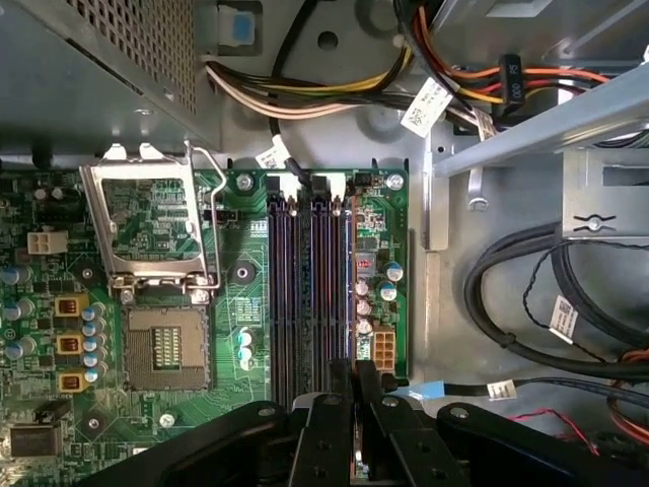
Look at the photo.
Edge to edge, how wide is the square metal CPU socket located at (165, 339)?
[A] 4.0 cm
[B] 8.4 cm
[C] 17.9 cm
[D] 1.9 cm
Answer:
[A] 4.0 cm
depth from camera for the square metal CPU socket located at (165, 339)
[A] 40.1 cm
[B] 169.9 cm
[C] 19.5 cm
[D] 82.6 cm
Answer:
[C] 19.5 cm
Measure the motherboard located at (118, 362) to the square metal CPU socket located at (165, 339), straight line.
[A] 0.3 cm
[B] 2.7 cm
[C] 0.6 cm
[D] 1.3 cm
Answer:
[B] 2.7 cm
